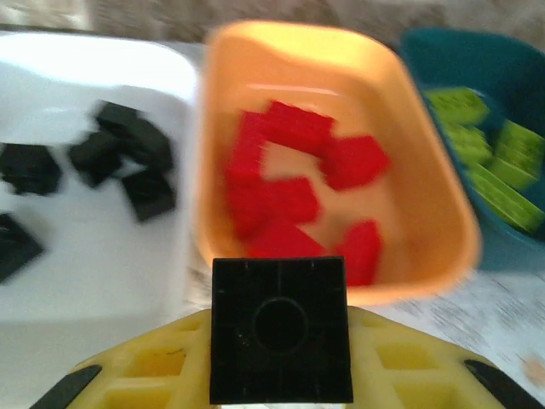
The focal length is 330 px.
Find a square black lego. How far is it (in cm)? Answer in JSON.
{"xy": [278, 328], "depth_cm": 7.2}
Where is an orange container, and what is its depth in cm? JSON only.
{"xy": [426, 196], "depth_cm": 23.1}
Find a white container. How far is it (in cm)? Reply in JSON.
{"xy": [102, 256], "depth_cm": 22.0}
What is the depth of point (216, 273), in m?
0.076
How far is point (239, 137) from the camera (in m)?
0.252
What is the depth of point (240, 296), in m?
0.074
